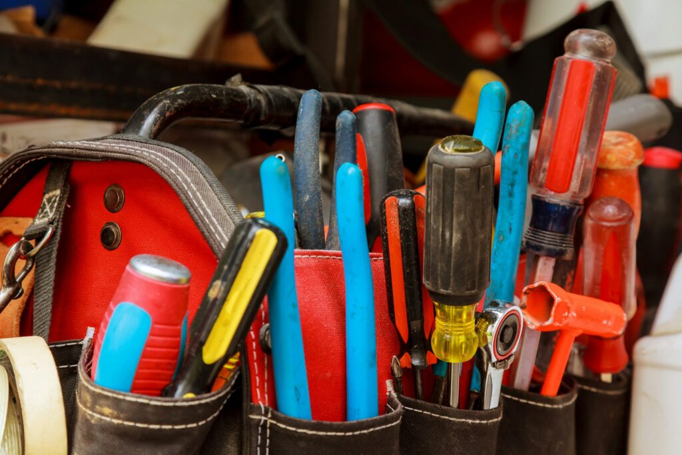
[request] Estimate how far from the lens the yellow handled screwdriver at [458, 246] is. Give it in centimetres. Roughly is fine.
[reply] roughly 46 cm
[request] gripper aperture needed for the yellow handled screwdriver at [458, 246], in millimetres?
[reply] roughly 31 mm
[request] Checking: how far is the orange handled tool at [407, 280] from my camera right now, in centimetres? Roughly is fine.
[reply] roughly 51 cm
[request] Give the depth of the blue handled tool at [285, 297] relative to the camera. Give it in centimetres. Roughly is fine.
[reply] roughly 47 cm
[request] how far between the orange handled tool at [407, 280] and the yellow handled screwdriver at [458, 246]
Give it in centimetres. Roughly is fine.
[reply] roughly 5 cm
